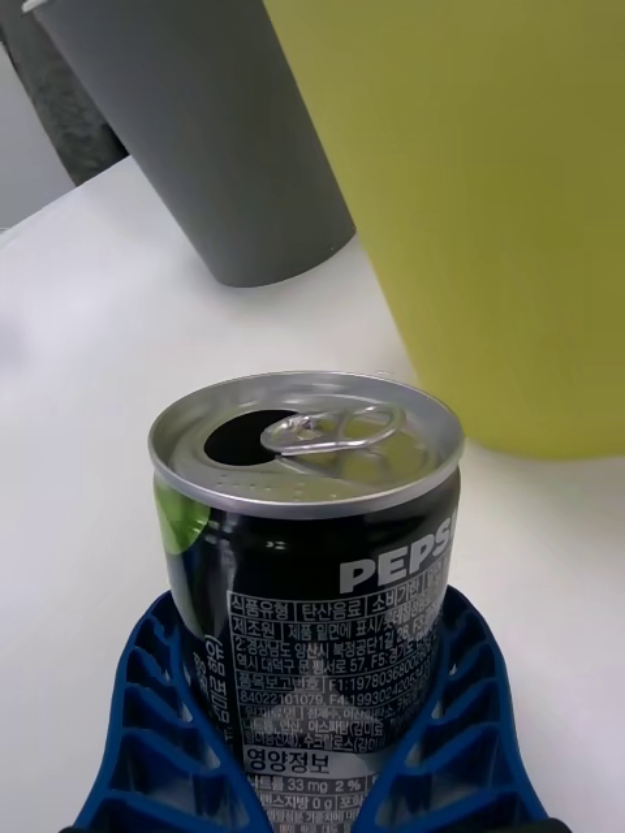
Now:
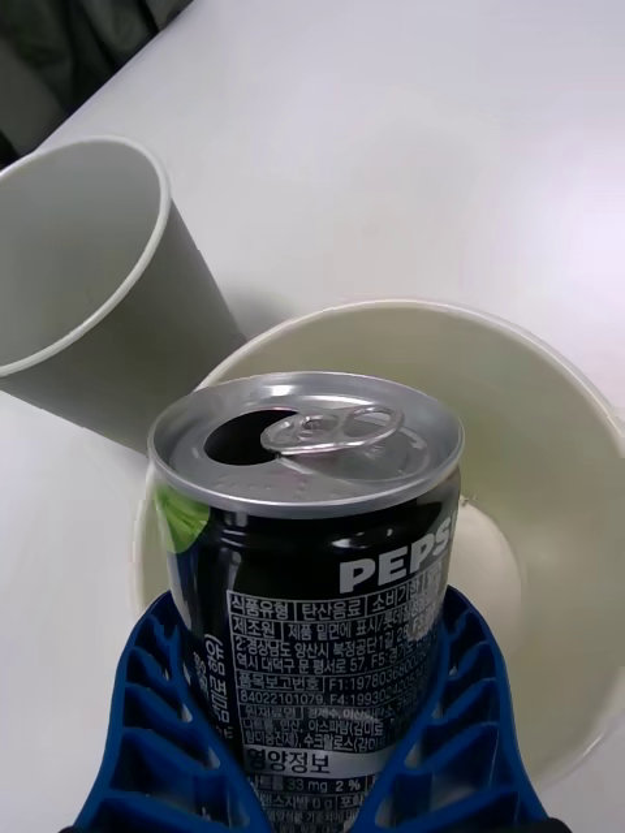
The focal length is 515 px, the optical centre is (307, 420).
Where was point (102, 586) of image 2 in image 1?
[155, 386]
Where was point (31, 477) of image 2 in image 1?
[108, 314]
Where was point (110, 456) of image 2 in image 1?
[193, 289]
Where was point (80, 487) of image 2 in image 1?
[154, 315]
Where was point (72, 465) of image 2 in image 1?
[151, 301]
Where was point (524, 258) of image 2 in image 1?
out of view
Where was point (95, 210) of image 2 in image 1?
out of view
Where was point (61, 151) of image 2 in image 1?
out of view
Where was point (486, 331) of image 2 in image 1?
out of view
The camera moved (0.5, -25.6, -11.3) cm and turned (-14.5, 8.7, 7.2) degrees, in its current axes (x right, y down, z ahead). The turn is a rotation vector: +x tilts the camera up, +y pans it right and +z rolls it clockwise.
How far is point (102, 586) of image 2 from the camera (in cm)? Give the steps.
Match in image 1: (155, 386)
Lens distortion: small
Without the rotation = (155, 386) rotated by (14.5, -8.7, -7.2) degrees = (43, 271)
Shift in y = 271 − 586 = -315 px
Pixels from centre = 271 − 420 = -149 px
Depth = (focal length × move down − pixels from centre × move ahead) ÷ shift = (515 × (-25.6) − (-149) × (-11.3)) ÷ (-315) = (-13184 − 1683.7) ÷ (-315) = -14867.7 ÷ (-315) = 47.2 cm
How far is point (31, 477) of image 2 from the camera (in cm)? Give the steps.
Match in image 1: (108, 314)
Lens distortion: small
Without the rotation = (108, 314) rotated by (14.5, -8.7, -7.2) degrees = (-35, 189)
Shift in y = 189 − 477 = -288 px
Pixels from centre = 189 − 420 = -231 px
Depth = (focal length × move down − pixels from centre × move ahead) ÷ shift = (515 × (-25.6) − (-231) × (-11.3)) ÷ (-288) = (-13184 − 2610.3) ÷ (-288) = -15794.3 ÷ (-288) = 54.8 cm
